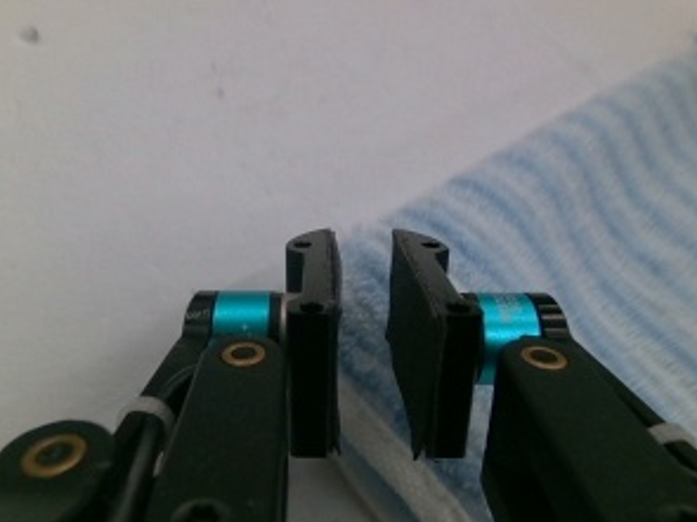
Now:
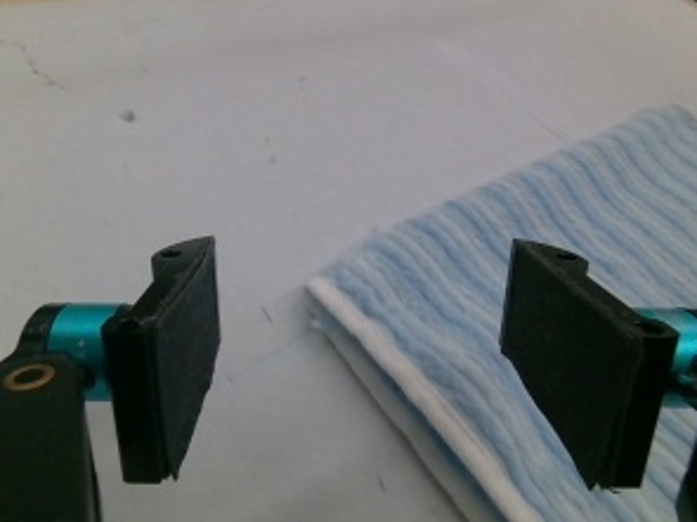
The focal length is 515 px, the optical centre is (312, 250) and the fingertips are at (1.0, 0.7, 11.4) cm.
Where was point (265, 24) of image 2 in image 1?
out of view
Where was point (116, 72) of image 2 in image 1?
out of view
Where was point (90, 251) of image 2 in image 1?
out of view
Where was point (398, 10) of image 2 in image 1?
out of view
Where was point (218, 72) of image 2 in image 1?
out of view
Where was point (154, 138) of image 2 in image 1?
[65, 64]
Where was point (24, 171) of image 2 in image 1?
out of view
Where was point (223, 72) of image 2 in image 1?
out of view
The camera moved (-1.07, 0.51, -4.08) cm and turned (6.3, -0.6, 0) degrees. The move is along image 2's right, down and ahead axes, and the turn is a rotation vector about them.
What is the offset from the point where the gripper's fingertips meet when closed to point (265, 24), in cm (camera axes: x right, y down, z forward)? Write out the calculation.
Match in image 1: out of view, so can't triangulate
Depth ~ 27.0 cm
Right of the camera = (x - centre x) * depth / focal length = (265 - 312) * 27.0 / 515 = -2.5 cm
Down from the camera = (y - centre y) * depth / focal length = (24 - 250) * 27.0 / 515 = -11.8 cm
From the fingertips = (right, down, depth) - fingertips = (-2.5, -11.8, 27.0) - (1.0, 0.7, 11.4) = (-3.5, -12.5, 15.6) cm
If I closed now, would that point be between the fingertips? no
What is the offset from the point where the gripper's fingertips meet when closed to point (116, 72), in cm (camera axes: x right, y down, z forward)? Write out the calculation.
Match in image 1: out of view, so can't triangulate
Depth ~ 21.7 cm
Right of the camera = (x - centre x) * depth / focal length = (116 - 312) * 21.7 / 515 = -8.3 cm
Down from the camera = (y - centre y) * depth / focal length = (72 - 250) * 21.7 / 515 = -7.5 cm
From the fingertips = (right, down, depth) - fingertips = (-8.3, -7.5, 21.7) - (1.0, 0.7, 11.4) = (-9.3, -8.2, 10.3) cm
If I closed now, would that point be between the fingertips? no
